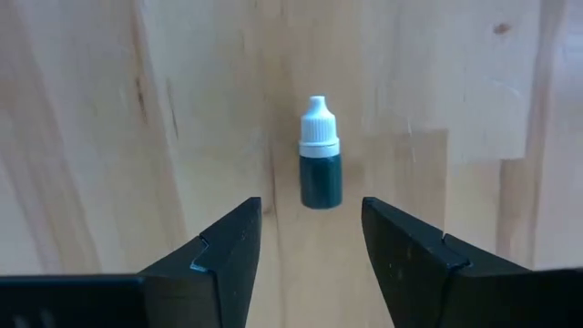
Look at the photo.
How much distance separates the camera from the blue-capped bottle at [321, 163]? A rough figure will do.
About 0.12 meters.

